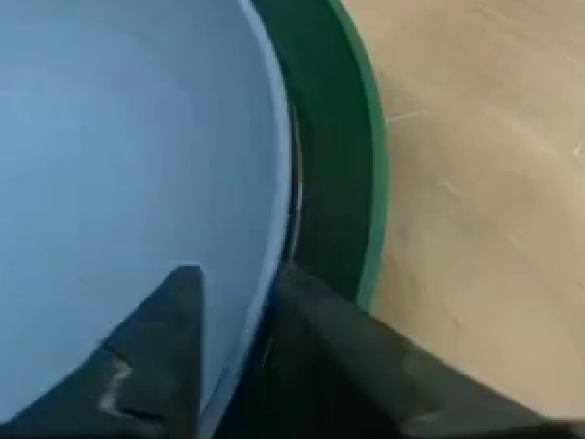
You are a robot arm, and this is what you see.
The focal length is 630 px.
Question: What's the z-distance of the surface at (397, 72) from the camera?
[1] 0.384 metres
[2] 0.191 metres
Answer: 2

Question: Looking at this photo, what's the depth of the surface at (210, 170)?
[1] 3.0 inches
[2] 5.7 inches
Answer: 2

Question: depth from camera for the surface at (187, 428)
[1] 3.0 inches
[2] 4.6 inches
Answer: 1

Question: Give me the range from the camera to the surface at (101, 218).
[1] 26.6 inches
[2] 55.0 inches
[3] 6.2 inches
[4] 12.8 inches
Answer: 3

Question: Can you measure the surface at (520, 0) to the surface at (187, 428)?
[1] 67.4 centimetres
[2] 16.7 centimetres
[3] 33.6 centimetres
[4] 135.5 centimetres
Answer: 2

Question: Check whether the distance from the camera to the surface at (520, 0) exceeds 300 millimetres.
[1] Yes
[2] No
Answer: 2

